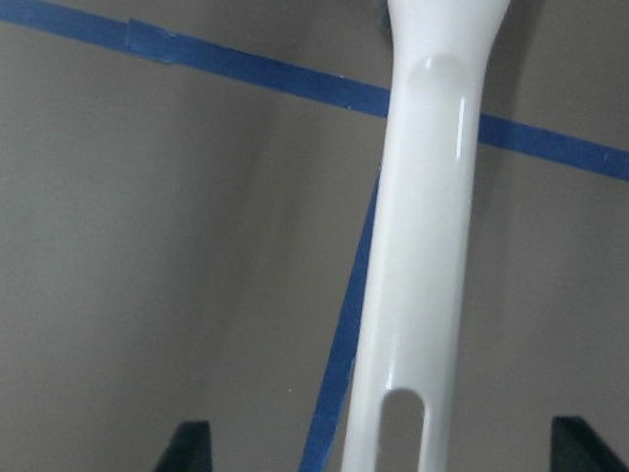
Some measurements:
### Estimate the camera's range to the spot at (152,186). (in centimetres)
That's 21.1 cm.

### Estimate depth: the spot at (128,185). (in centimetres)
About 21.2 cm.

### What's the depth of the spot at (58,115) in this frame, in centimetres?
That's 20.9 cm.

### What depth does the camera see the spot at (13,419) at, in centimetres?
Roughly 23.2 cm.

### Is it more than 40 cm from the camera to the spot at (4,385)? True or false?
False.

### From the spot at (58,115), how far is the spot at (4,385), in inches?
Estimated: 4.2 in.

